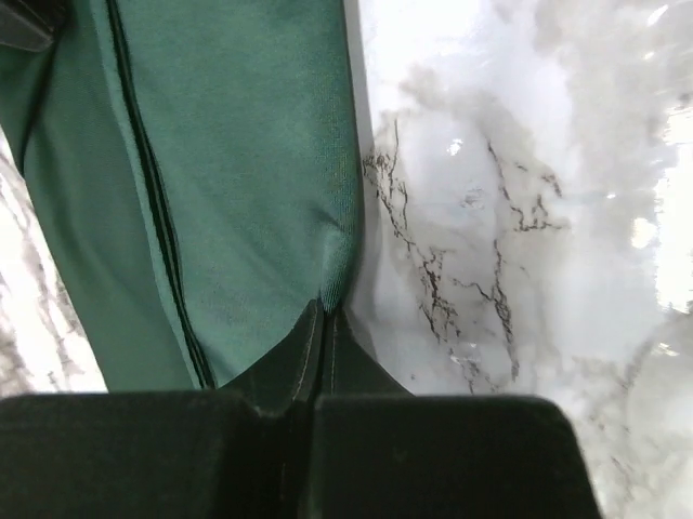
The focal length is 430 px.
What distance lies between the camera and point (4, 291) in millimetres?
255

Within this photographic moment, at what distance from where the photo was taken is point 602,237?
0.373 feet

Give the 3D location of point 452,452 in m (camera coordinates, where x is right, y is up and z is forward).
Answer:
(0.007, -0.014, 0.031)

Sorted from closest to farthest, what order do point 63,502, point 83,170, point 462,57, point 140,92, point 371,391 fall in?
point 63,502 < point 371,391 < point 462,57 < point 140,92 < point 83,170

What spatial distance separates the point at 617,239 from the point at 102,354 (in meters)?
0.247

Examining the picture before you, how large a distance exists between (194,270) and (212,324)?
2.5 cm

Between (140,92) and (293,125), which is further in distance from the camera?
(140,92)

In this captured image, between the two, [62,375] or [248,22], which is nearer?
[248,22]

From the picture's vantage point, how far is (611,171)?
108 millimetres

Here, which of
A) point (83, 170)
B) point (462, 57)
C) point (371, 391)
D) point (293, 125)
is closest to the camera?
point (371, 391)

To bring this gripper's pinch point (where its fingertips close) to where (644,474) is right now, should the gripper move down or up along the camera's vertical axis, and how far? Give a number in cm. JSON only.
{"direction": "down", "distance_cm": 4.8}

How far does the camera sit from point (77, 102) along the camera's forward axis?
0.175 m

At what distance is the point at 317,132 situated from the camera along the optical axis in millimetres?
132

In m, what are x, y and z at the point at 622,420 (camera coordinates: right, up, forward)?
(0.084, -0.048, 0.129)

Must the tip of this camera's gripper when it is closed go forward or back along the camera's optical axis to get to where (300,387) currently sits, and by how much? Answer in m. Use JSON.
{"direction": "back", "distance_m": 0.069}

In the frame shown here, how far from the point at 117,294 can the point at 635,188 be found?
0.214 metres

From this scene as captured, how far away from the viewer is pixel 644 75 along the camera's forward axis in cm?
9.8

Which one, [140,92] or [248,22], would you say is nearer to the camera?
[248,22]

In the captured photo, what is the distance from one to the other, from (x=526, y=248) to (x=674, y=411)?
0.064m

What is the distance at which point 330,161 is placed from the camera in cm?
13.4

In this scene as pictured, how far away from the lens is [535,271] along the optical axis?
0.124m

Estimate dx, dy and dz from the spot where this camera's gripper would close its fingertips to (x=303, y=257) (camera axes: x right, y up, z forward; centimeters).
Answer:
(-1.0, 2.1, 0.3)

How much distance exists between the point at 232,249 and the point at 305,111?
0.063 meters

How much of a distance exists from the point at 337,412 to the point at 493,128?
104mm

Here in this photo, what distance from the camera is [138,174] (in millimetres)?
172

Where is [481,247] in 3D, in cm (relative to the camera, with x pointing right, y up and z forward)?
(4.0, 0.5, 12.8)

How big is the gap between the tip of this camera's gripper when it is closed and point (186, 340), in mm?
84
